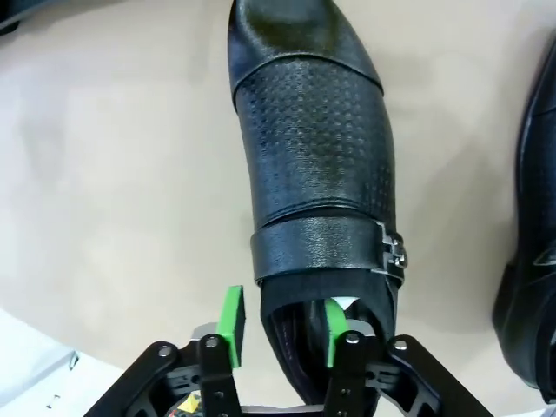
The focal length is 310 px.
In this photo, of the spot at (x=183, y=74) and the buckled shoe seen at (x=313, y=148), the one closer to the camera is the buckled shoe seen at (x=313, y=148).
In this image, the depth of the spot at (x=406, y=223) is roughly 207 millimetres.
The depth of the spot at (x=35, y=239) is 284 millimetres.
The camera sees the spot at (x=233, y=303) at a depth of 125 millimetres.
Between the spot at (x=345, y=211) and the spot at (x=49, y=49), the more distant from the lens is the spot at (x=49, y=49).
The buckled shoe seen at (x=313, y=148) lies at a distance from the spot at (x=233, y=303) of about 75 millimetres.
